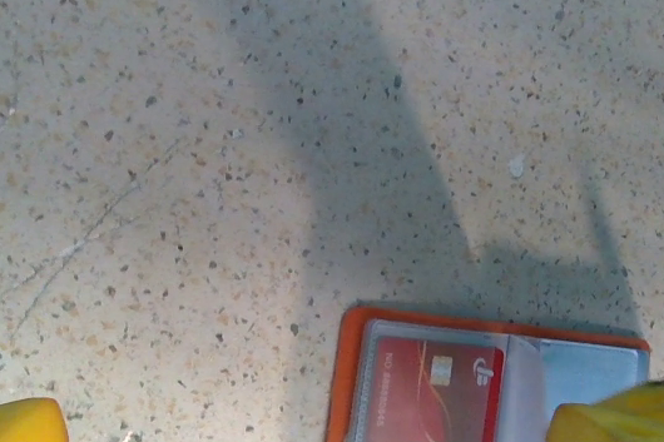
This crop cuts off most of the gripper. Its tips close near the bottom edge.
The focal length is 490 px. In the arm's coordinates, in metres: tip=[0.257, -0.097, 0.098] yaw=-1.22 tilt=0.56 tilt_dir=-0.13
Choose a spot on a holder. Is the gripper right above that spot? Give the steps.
Holder: pixel (599, 370)
Where the gripper would land: (237, 347)
Offset right in the picture: about 0.151 m
Offset up in the picture: about -0.015 m
Picture right, in the arm's axes = (cos(yaw), sin(yaw)) = (cos(-1.22), sin(-1.22)) = (0.344, -0.939)
Picture up, in the arm's axes = (-sin(yaw), cos(yaw)) = (0.939, 0.344)
Move = offset right * picture right + offset up * picture up = 0.151 * (0.344, -0.939) + (-0.015) * (0.939, 0.344) = (0.038, -0.147) m
Goal = tip + move = (0.257, -0.097) + (0.038, -0.147) = (0.295, -0.244) m
Distance to move = sqrt(0.038^2 + (-0.147)^2) = 0.152 m
Lined up (within 0.02 m)? 0.152 >= 0.02, so no
